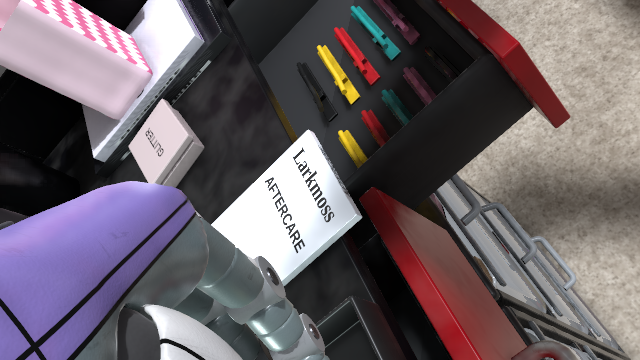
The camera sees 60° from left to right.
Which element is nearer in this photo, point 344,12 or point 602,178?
point 344,12

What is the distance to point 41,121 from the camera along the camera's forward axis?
0.729 metres

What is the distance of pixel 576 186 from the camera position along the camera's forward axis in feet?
3.607

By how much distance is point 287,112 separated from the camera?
67.5 centimetres

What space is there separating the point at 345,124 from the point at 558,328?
357 millimetres

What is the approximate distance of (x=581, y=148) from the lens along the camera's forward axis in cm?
111.9

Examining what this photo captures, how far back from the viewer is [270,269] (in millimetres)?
175

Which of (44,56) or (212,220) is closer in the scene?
(212,220)

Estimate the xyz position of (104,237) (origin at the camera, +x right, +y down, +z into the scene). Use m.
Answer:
(-0.036, 0.010, 0.093)

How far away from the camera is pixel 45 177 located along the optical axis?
0.634m

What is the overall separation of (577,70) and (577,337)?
67.0cm

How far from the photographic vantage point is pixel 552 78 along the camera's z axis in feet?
3.972

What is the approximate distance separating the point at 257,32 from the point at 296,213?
14.50 inches

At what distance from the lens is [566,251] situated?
1069 millimetres

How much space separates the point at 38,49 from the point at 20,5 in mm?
44

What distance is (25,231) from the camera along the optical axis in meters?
0.087

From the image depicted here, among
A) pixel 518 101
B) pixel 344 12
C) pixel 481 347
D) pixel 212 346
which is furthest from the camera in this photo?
pixel 344 12

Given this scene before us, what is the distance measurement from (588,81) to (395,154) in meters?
0.882

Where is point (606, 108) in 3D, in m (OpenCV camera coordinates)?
(0.577, -0.144, 1.115)

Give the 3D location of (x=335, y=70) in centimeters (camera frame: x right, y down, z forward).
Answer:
(1.7, -12.4, 62.4)

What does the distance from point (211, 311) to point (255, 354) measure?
0.022 meters

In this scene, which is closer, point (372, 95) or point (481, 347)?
point (481, 347)

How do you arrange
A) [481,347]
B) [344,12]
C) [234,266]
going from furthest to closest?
[344,12], [481,347], [234,266]
